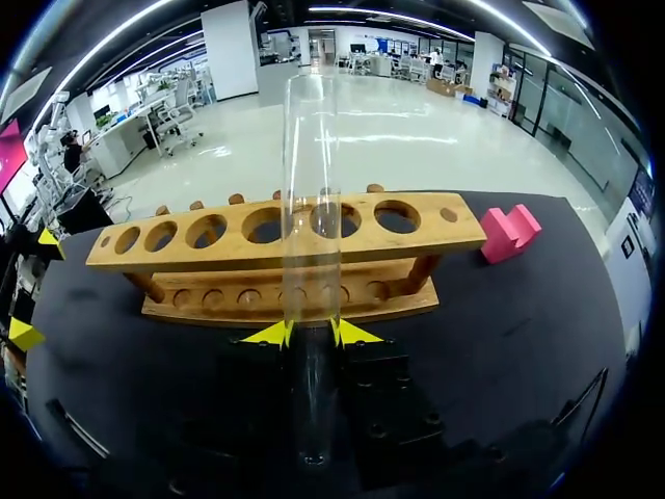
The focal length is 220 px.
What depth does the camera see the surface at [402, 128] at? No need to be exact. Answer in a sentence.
It's 235 cm away.
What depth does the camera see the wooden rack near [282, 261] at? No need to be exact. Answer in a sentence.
It's 8 cm away.
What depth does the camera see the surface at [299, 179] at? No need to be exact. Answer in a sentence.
It's 8 cm away.
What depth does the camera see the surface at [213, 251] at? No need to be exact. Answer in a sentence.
It's 9 cm away.
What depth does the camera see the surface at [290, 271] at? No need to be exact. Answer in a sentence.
It's 8 cm away.
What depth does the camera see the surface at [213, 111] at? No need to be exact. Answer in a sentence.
It's 333 cm away.
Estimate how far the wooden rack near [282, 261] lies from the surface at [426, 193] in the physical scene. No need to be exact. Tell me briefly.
Somewhere around 8 cm.
